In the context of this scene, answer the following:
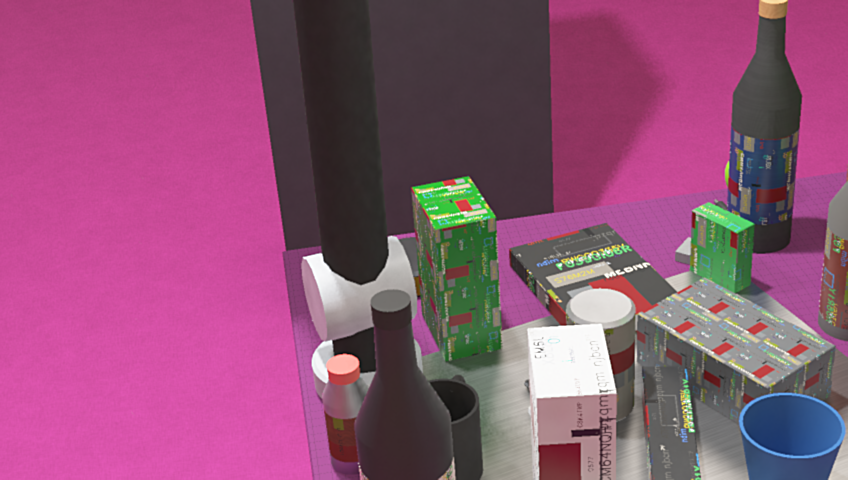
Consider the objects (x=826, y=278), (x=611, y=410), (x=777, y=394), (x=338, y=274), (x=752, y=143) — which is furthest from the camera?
(x=752, y=143)

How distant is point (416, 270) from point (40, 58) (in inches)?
122.38

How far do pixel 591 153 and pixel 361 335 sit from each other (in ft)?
7.36

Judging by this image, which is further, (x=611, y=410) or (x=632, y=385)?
(x=632, y=385)

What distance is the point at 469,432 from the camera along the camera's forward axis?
123.6 centimetres

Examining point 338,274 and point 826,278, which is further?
point 826,278

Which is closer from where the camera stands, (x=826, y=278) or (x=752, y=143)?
(x=826, y=278)

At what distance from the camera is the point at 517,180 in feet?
9.49

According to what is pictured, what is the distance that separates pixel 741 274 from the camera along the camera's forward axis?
1506mm

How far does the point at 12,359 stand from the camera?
2.90 meters

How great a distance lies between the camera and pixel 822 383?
1327 millimetres

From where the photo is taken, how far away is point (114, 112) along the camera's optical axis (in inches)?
155.10

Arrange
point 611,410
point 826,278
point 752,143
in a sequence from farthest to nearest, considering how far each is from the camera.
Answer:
point 752,143
point 826,278
point 611,410

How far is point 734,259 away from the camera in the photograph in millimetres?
1491

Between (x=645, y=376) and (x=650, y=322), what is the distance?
6.3 cm

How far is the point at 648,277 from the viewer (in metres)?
1.51

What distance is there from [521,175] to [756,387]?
5.371 ft

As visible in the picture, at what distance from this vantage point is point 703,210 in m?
1.51

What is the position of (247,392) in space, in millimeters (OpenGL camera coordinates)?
(-357, -308, -2738)

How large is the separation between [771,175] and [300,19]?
2.043 feet

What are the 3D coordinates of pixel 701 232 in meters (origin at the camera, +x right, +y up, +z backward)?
(0.311, 0.008, -1.519)

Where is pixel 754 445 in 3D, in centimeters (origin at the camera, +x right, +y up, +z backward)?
(28.8, -17.9, -117.9)

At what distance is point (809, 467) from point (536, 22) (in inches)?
65.99
